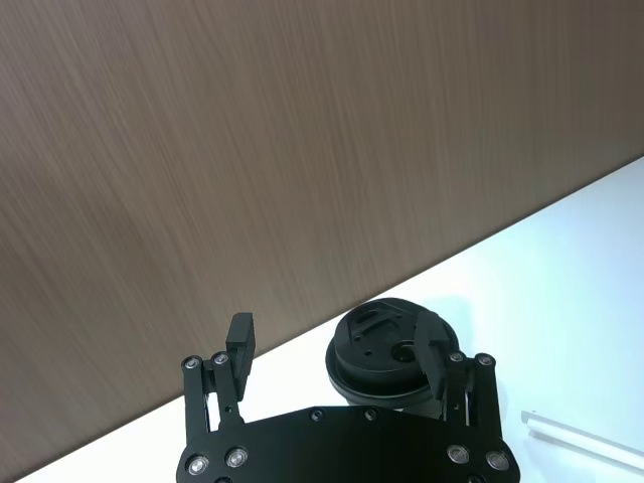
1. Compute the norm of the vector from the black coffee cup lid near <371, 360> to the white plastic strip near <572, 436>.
Around 161 millimeters
